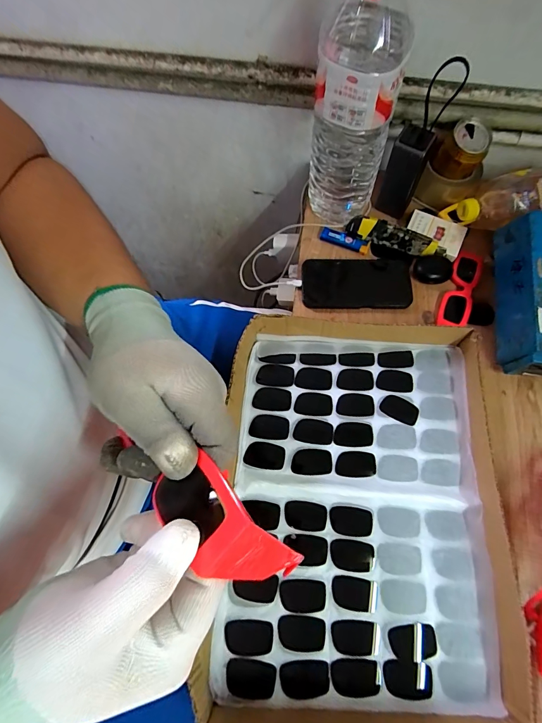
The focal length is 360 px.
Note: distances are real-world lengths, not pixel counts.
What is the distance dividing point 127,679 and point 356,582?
11.42 inches

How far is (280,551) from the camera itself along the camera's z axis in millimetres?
229

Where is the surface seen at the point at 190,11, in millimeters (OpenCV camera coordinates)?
(-105, -479, 474)

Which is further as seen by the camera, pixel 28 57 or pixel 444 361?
pixel 28 57

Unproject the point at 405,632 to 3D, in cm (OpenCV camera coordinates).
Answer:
(14.8, 28.7, 38.5)

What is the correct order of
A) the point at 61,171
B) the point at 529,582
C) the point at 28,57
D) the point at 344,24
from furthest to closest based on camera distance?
1. the point at 28,57
2. the point at 529,582
3. the point at 344,24
4. the point at 61,171

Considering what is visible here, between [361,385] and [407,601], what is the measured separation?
245 mm

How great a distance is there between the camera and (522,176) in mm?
478

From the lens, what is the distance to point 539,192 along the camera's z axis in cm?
47.1

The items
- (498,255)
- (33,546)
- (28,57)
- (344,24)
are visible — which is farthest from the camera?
(28,57)

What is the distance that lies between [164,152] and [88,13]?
20.0 centimetres

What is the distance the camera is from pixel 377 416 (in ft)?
1.503

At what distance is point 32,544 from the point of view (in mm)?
269

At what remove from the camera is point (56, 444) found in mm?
278

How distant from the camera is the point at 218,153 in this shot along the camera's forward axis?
0.672 meters

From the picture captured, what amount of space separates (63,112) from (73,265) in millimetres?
533

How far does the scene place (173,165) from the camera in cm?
70.3

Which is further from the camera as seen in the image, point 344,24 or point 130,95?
point 130,95

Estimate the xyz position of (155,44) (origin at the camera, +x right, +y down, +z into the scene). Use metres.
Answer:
(-0.166, -0.474, 0.524)

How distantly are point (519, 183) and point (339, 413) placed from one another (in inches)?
17.21

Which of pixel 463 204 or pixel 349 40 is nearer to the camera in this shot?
pixel 349 40

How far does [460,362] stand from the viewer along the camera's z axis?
1.554 feet

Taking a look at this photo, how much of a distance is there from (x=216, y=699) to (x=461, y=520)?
31.2 cm
